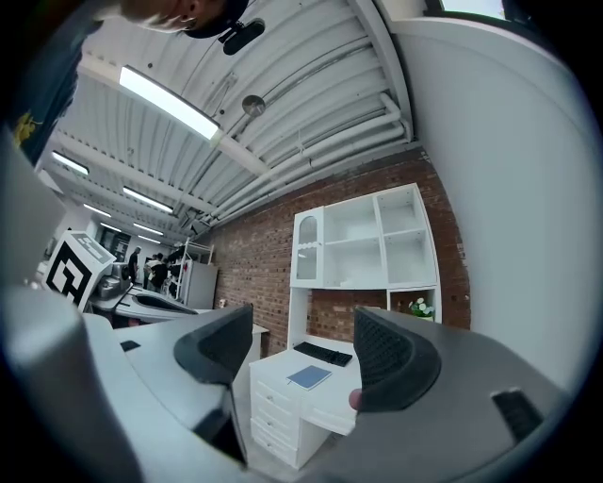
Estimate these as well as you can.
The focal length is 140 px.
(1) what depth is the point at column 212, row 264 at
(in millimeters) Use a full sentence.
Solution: The camera sees the point at column 212, row 264 at a depth of 2846 millimeters.
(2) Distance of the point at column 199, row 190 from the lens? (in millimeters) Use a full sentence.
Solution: The range from the camera to the point at column 199, row 190 is 2526 millimeters.
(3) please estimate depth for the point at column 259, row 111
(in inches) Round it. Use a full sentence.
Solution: In this image, the depth of the point at column 259, row 111 is roughly 34 inches.
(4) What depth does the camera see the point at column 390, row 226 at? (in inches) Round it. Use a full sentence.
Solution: The camera is separated from the point at column 390, row 226 by 40 inches.
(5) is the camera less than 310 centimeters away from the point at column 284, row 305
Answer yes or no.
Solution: Yes.
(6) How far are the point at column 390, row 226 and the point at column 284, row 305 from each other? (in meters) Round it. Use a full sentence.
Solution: The point at column 390, row 226 and the point at column 284, row 305 sit about 1.30 meters from each other.
